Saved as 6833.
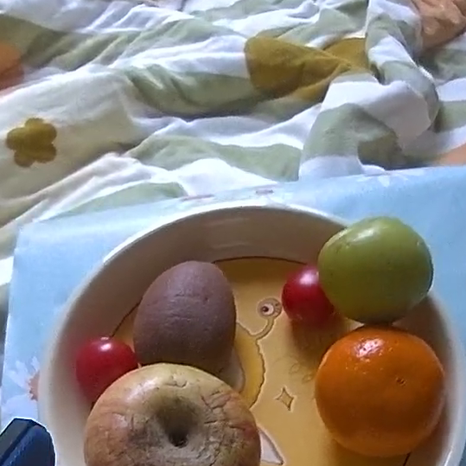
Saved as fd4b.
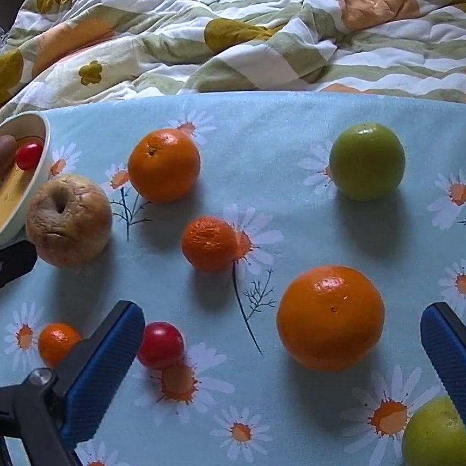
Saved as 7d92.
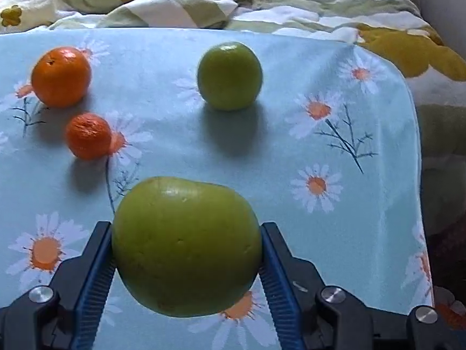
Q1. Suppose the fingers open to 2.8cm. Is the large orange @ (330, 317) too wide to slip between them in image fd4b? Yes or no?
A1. Yes

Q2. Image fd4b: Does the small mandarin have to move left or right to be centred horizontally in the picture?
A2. Right

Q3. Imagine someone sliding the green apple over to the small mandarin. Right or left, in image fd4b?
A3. Left

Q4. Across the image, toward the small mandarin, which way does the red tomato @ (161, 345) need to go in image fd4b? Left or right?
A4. Left

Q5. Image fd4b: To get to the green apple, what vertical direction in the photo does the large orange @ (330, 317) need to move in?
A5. Up

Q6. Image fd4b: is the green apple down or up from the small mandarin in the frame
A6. Up

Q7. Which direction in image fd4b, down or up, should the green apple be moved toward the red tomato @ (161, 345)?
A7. Down

